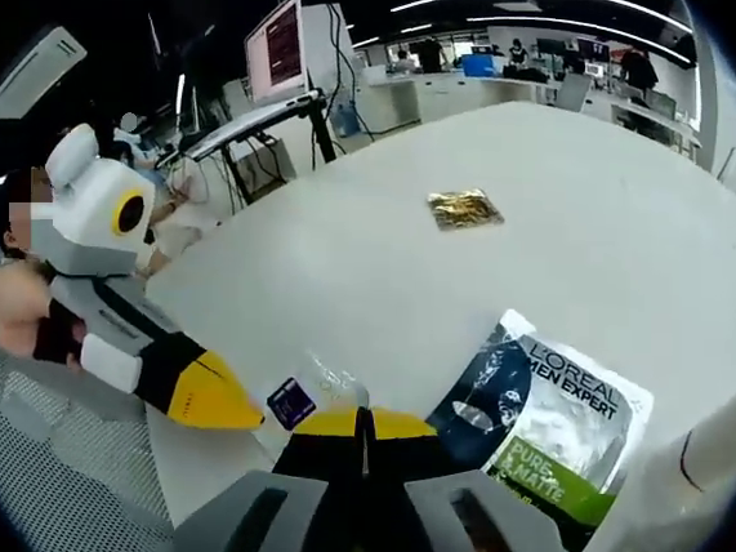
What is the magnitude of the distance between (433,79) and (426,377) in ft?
9.319

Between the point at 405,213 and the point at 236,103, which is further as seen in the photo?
the point at 236,103

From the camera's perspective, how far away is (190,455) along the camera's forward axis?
0.124m

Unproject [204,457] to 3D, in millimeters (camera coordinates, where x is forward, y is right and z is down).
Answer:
(123, -106, 116)

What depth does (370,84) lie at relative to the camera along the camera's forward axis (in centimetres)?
277.1

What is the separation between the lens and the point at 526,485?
0.078 m

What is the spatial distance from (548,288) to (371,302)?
128 mm

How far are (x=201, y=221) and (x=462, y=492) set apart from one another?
166.7 cm

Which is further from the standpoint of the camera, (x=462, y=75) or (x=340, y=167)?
(x=462, y=75)

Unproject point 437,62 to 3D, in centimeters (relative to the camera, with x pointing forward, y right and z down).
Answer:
(307.4, 104.3, -322.7)

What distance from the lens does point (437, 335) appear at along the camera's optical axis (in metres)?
0.159

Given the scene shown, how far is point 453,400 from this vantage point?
12.3cm

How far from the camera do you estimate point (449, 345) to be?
15.3 cm

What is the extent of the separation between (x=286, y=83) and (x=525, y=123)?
536mm

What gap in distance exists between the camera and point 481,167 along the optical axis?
32.4cm

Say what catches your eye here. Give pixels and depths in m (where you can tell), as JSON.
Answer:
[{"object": "grey mesh chair", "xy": [48, 494]}, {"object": "purple label", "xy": [293, 401], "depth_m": 0.146}, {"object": "table", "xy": [463, 208], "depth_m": 0.254}]

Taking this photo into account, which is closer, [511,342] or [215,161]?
[511,342]

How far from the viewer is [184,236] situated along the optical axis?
4.176 feet
